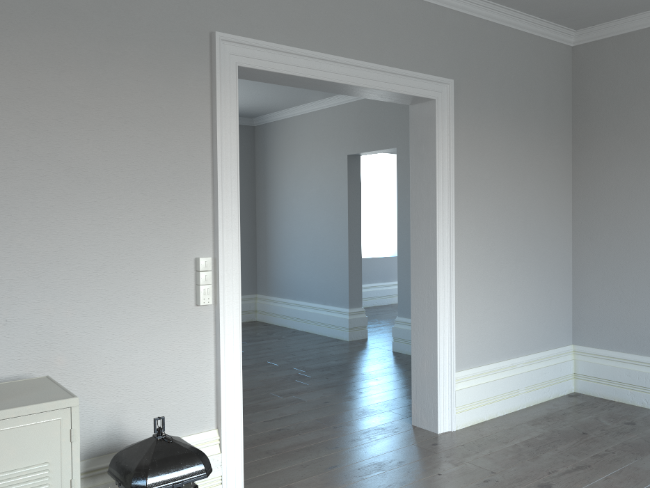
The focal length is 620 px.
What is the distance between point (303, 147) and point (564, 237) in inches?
145

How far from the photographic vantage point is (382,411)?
432 centimetres

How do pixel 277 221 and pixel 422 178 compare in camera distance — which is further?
pixel 277 221

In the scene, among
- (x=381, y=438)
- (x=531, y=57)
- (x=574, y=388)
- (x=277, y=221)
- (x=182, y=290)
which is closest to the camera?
(x=182, y=290)

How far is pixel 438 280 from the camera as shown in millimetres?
3816

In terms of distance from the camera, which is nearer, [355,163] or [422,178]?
[422,178]

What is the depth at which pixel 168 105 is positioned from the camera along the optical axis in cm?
274

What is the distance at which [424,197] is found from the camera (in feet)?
12.7

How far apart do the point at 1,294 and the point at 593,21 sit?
4.16 meters

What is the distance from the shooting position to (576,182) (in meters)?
4.71

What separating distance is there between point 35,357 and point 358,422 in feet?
7.38

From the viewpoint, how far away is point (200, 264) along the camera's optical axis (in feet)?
9.20

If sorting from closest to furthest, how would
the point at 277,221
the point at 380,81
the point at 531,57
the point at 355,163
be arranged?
the point at 380,81 → the point at 531,57 → the point at 355,163 → the point at 277,221

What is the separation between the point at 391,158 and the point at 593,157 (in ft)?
18.7

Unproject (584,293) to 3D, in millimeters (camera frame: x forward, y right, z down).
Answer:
(4687, 1979, 376)

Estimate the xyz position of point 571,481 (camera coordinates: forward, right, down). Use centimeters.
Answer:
(312, 124, 120)

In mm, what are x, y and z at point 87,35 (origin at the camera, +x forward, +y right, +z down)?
(2517, -969, -849)

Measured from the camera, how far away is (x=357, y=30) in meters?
3.39

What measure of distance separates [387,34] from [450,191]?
3.34 feet

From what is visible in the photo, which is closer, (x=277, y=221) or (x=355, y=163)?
(x=355, y=163)

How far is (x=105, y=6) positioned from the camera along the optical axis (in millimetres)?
2559

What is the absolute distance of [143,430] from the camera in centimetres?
270

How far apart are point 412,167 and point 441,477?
6.09 ft
